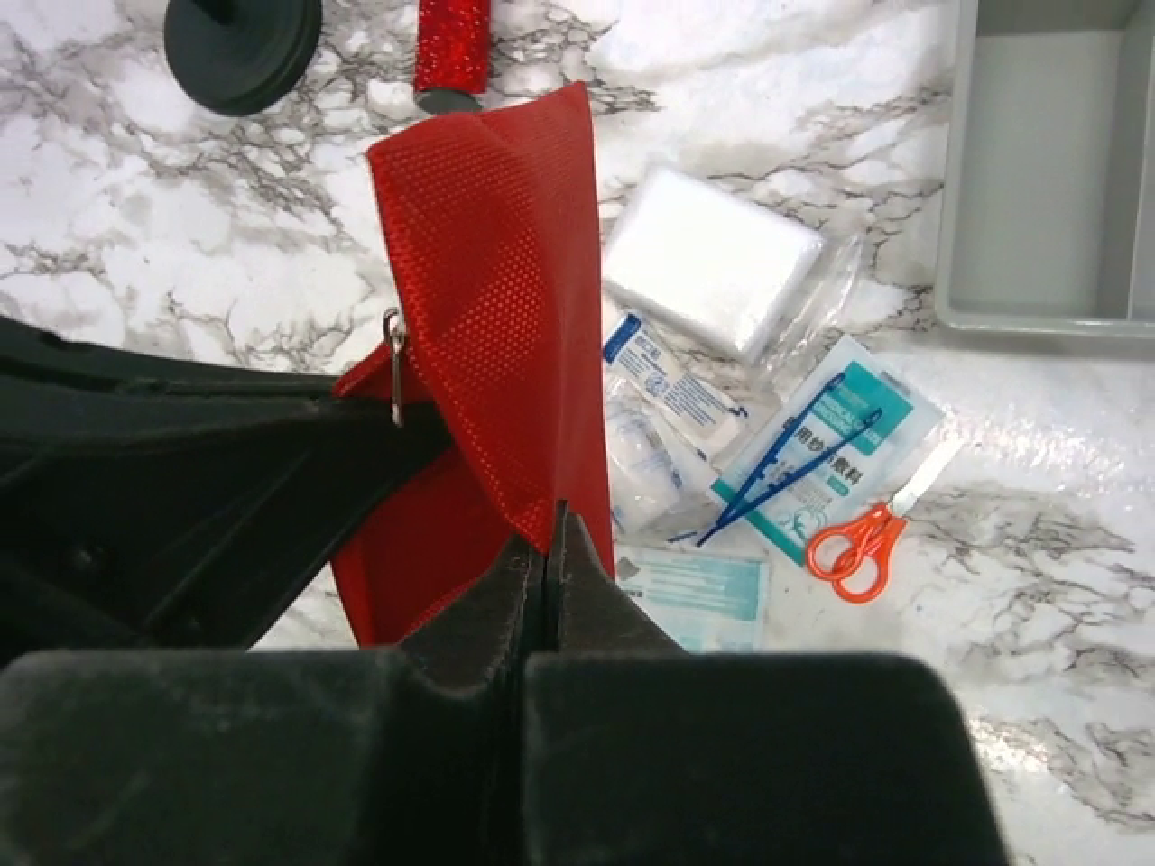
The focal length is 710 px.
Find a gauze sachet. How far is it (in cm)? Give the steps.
Location: (827, 497)
Opposite edges: (780, 409), (876, 496)
Size in the image = √((876 - 780)² + (496 - 409)²) = 130 px
True size ≈ 6.1 cm
Depth = focal length × true size / size in the image = 710 × 6.1 / 130 = 33.3 cm
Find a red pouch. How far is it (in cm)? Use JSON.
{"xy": [488, 197], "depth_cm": 10.6}
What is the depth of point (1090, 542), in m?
0.309
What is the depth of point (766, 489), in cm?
34.7
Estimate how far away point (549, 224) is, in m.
0.117
